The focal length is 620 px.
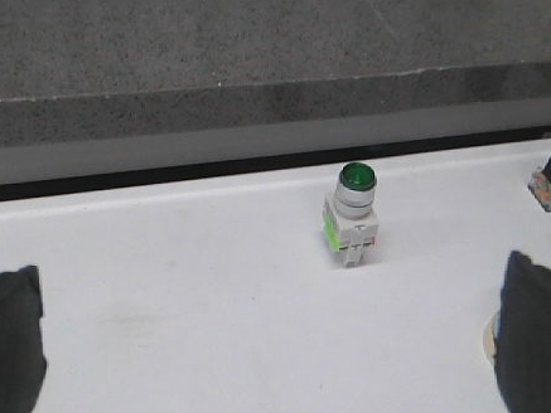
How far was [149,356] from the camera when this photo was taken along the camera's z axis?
1.299 feet

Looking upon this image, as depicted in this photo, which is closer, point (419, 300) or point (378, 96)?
point (419, 300)

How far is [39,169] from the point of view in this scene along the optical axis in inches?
18.71

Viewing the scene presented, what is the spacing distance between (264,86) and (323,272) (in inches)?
5.73

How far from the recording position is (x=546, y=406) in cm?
9.2

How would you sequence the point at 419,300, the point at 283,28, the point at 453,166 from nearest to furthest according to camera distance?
the point at 419,300 < the point at 283,28 < the point at 453,166

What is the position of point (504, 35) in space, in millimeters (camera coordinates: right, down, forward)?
(204, -152, 547)

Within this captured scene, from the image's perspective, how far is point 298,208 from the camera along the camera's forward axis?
0.505 meters

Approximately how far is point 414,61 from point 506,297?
0.425 metres

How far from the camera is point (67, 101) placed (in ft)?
1.382

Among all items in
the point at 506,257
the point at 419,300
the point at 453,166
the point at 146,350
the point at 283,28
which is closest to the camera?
the point at 146,350

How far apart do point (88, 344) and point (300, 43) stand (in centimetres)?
28.2

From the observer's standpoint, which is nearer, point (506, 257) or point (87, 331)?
point (87, 331)

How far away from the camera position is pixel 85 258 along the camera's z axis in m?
0.445

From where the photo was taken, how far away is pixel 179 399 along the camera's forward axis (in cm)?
37.9

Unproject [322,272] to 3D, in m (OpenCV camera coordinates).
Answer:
(0.034, 0.048, 0.459)

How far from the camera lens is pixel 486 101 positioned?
1.752ft

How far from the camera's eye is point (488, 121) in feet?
1.868

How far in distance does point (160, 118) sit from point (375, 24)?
0.217m

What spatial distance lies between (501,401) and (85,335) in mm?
266

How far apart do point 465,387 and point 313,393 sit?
0.324ft

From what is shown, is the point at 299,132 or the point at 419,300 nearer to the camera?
the point at 419,300

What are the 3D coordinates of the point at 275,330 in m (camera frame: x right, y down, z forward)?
(0.000, 0.083, 0.420)
